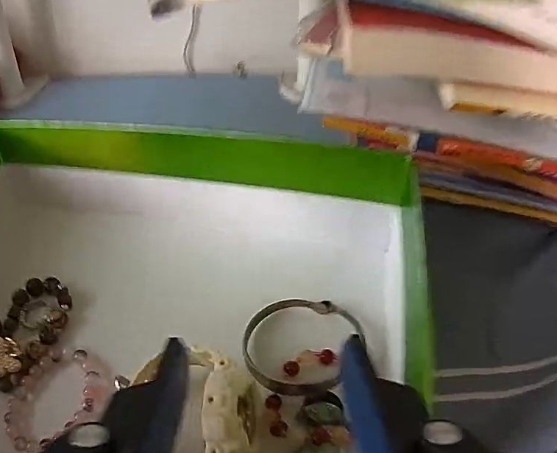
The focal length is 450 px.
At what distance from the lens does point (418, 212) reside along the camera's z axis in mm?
197

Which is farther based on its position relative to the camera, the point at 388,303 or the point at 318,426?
the point at 388,303

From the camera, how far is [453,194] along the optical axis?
0.946ft

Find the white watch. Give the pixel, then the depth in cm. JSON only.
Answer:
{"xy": [226, 423], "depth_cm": 16.1}

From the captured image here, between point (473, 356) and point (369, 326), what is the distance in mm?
60

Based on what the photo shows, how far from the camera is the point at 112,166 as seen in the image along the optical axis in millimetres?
269

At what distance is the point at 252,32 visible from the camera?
470 millimetres

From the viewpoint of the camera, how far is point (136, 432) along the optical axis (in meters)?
0.074

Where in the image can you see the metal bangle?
(295, 342)

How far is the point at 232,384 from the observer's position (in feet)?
0.567

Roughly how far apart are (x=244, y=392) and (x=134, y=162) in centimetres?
15.8

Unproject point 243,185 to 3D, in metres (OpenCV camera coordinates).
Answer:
(-0.020, -0.024, 0.263)

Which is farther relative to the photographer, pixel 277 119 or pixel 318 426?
pixel 277 119

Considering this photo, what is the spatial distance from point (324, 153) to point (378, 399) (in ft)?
0.551

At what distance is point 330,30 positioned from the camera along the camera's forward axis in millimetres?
283

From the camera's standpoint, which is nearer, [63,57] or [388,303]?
[388,303]

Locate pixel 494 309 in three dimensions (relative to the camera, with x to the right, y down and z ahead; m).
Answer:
(0.125, 0.047, 0.237)

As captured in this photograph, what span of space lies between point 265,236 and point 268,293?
0.137ft

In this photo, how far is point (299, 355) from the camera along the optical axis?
0.222 meters
